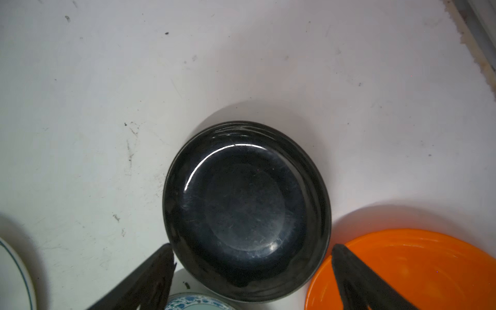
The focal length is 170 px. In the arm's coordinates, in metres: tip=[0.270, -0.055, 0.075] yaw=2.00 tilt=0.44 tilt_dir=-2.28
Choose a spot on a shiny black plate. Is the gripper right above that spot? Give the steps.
Shiny black plate: pixel (241, 203)
Where the gripper would land: (264, 207)
Gap right in the picture ≈ -0.022 m
Gap up in the picture ≈ 0.001 m
Picture right, in the arm's axes = (cos(yaw), sin(yaw)) = (cos(2.00), sin(2.00)) = (-0.416, 0.909)
Picture up, in the arm's axes = (-sin(yaw), cos(yaw)) = (-0.909, -0.416)
Move = gap right * picture right + gap up * picture up = -0.022 * (-0.416, 0.909) + 0.001 * (-0.909, -0.416) = (0.008, -0.020) m
Goal = tip + move = (0.270, -0.055) + (0.008, -0.020) = (0.278, -0.075) m
Length of the move = sqrt(0.008^2 + (-0.020)^2) = 0.022 m
Lined up (within 0.02 m)? 0.022 >= 0.02, so no
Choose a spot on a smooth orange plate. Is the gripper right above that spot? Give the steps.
Smooth orange plate: pixel (402, 268)
Where the gripper would land: (264, 207)
Gap right in the picture ≈ 0.109 m
Gap up in the picture ≈ -0.035 m
Picture right, in the arm's axes = (cos(yaw), sin(yaw)) = (cos(2.00), sin(2.00)) = (-0.416, 0.909)
Picture up, in the arm's axes = (-sin(yaw), cos(yaw)) = (-0.909, -0.416)
Move = gap right * picture right + gap up * picture up = 0.109 * (-0.416, 0.909) + (-0.035) * (-0.909, -0.416) = (-0.014, 0.114) m
Goal = tip + move = (0.270, -0.055) + (-0.014, 0.114) = (0.256, 0.059) m
Length of the move = sqrt((-0.014)^2 + 0.114^2) = 0.115 m
Lined up (within 0.02 m)? 0.115 >= 0.02, so no
